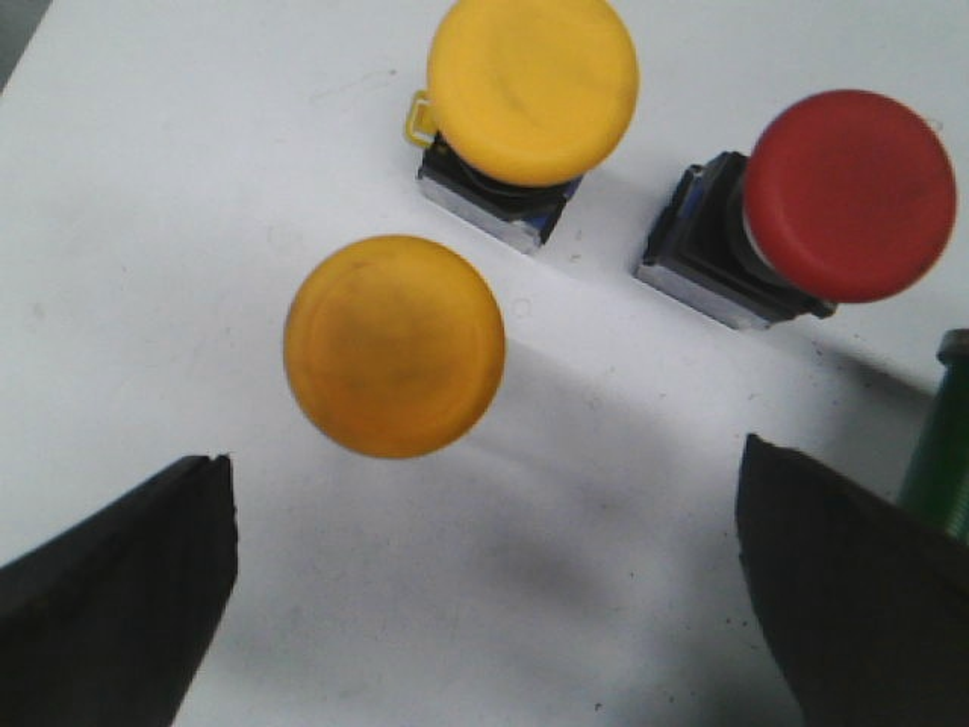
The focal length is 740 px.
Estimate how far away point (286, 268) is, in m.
0.201
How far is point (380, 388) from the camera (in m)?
0.127
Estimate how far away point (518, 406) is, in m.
0.203
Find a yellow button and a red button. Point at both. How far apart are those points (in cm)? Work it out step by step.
Yellow button: at (395, 332), depth ≈ 12.8 cm
Red button: at (850, 182), depth ≈ 13.3 cm
Difference in the image plane ≈ 8.5 cm
Depth difference = 13.3 − 12.8 = 0.5 cm
Straight-line distance = √(difference in the image plane² + depth difference²) = √(8.5² + 0.5²) = 8.5 cm
